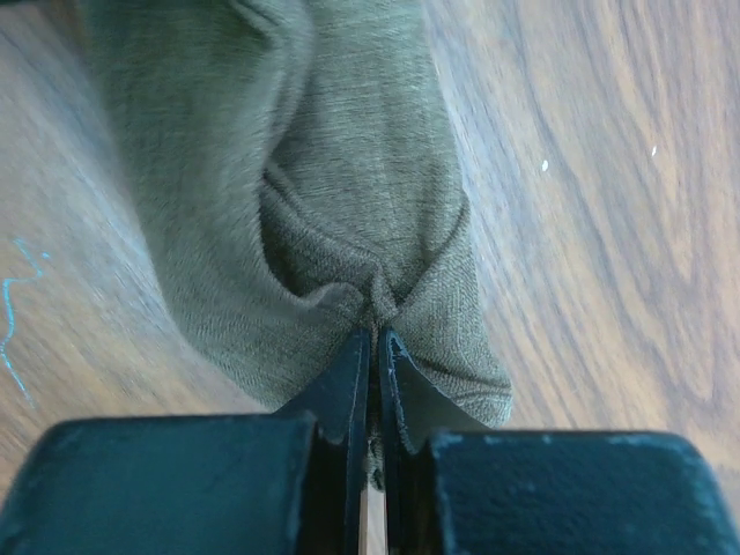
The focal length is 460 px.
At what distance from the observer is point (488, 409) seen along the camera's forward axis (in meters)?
0.15

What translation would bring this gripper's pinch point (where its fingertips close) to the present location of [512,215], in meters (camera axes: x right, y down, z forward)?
(0.046, -0.041, 0.002)

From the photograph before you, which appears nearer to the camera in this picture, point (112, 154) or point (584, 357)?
point (112, 154)

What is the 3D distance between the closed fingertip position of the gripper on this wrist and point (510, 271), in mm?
53

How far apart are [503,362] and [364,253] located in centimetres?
7.2

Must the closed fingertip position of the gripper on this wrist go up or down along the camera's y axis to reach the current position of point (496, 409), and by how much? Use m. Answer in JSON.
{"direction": "down", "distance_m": 0.024}

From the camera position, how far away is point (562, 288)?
16.2 cm

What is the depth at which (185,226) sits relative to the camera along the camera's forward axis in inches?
4.83

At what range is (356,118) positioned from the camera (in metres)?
0.13

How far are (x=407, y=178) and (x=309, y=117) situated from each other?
0.03m

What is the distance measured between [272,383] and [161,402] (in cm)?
4.8

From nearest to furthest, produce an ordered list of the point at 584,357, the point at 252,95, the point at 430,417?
the point at 430,417 < the point at 252,95 < the point at 584,357

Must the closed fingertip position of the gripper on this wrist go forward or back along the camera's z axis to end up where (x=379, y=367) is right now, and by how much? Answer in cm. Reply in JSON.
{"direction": "back", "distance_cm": 3.4}

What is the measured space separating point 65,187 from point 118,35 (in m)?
0.05

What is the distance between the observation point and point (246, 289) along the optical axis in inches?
5.11

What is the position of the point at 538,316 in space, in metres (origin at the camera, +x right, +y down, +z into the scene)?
(0.058, 0.011, 0.165)

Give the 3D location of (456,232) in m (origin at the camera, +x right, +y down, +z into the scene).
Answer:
(0.024, -0.016, 0.140)

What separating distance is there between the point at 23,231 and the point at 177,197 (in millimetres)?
56

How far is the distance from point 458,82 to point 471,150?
0.81 inches

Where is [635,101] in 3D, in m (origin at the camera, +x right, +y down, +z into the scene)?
(0.081, -0.058, 0.143)

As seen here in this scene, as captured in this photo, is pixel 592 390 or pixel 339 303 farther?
pixel 592 390

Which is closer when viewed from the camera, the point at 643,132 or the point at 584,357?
the point at 643,132

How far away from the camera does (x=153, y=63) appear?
0.11 metres

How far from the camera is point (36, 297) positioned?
5.63 inches

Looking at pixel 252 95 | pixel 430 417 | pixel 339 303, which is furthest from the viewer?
pixel 339 303

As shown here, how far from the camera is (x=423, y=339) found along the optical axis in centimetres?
14.2

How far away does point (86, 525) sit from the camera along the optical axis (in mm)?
29
